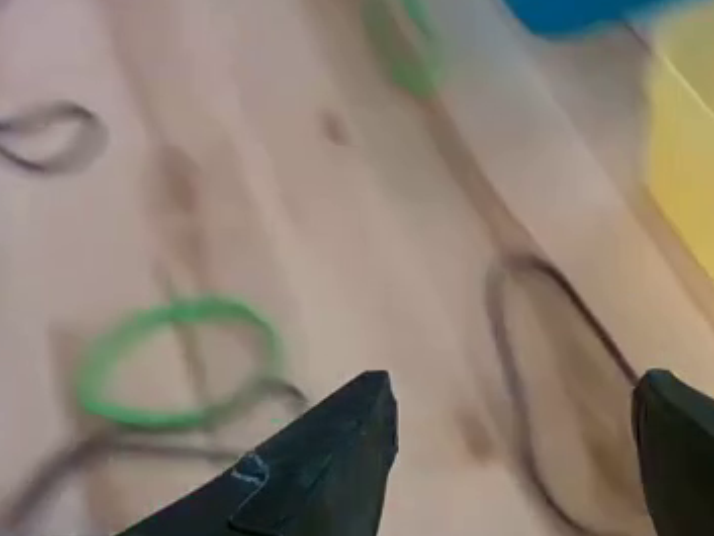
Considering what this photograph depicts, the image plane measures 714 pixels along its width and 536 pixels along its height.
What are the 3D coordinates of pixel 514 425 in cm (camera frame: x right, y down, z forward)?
(5.3, 5.3, 21.4)

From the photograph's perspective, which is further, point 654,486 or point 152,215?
point 152,215

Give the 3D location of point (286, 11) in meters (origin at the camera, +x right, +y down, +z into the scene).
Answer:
(-0.032, -0.121, 0.325)

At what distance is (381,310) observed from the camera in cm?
24.3

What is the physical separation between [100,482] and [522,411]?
0.14 metres

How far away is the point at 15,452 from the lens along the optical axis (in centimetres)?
24.1

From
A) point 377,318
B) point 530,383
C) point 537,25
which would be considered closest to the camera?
point 530,383

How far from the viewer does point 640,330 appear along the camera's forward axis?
22.1 cm

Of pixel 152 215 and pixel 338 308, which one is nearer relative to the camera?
pixel 338 308

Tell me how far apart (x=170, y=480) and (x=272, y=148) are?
0.448 ft

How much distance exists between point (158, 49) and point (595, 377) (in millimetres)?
245

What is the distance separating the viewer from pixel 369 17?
12.40 inches

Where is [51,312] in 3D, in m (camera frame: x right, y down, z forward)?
(-0.112, 0.017, 0.265)

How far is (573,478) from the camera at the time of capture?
0.20 metres

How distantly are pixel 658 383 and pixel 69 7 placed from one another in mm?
343

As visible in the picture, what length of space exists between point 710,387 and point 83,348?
8.78 inches

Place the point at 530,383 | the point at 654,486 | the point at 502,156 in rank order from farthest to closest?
the point at 502,156, the point at 530,383, the point at 654,486

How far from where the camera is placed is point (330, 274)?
0.25 meters

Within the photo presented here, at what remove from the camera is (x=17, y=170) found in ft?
0.99

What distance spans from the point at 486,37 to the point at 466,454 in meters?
0.19

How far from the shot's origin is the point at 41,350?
0.26 metres

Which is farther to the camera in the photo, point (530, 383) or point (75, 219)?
point (75, 219)

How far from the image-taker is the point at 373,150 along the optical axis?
278mm
